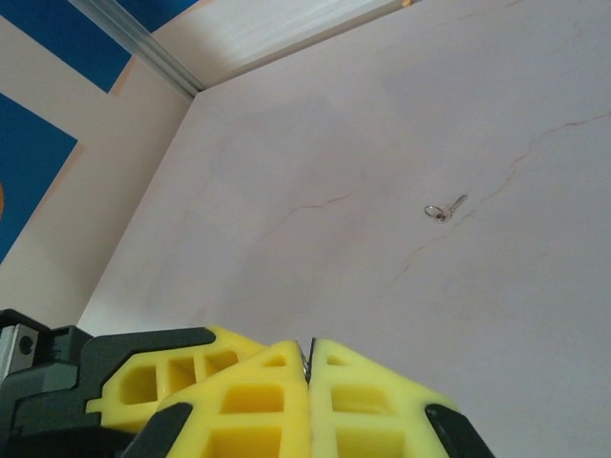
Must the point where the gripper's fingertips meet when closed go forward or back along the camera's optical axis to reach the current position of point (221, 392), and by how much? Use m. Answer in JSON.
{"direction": "back", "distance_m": 0.026}

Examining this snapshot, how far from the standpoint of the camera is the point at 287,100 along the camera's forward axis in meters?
0.542

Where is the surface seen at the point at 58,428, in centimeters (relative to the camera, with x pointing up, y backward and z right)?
(-5.4, -10.0, -6.6)

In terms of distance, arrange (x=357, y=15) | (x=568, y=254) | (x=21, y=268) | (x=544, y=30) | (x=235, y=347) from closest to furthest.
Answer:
1. (x=235, y=347)
2. (x=568, y=254)
3. (x=544, y=30)
4. (x=357, y=15)
5. (x=21, y=268)

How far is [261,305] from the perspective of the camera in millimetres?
378

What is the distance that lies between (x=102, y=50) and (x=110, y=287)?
1.433 ft

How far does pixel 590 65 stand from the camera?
286mm

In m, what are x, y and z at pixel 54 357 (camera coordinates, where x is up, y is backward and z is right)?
(-0.047, -0.136, -0.091)

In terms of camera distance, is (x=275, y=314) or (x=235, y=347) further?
(x=275, y=314)

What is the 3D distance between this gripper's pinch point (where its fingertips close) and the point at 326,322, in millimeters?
233

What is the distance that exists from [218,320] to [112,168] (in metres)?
0.446

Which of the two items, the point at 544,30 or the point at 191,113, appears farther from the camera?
the point at 191,113

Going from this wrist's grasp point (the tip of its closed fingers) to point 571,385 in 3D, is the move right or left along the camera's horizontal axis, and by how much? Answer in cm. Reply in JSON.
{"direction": "right", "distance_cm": 14.6}

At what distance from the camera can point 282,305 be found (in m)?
0.361

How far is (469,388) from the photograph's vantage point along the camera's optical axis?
0.234 metres

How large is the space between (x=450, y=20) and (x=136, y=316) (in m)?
0.534

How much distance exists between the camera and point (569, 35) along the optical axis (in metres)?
0.310

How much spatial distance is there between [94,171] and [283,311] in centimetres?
51.3

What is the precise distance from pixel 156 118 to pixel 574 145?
0.718 meters

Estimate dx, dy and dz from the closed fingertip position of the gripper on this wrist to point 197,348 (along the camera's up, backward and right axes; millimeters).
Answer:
(-5, -26, -35)

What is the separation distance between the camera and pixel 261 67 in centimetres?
65.2

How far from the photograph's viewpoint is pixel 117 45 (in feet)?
2.312

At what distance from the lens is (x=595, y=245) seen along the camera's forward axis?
0.229 meters

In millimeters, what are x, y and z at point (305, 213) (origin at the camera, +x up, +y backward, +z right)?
(17, -403, 3)

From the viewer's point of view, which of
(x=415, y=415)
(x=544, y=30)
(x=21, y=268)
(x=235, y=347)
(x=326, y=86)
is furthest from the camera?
(x=21, y=268)

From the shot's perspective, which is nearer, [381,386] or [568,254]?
[381,386]

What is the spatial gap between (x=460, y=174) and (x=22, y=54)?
2.260ft
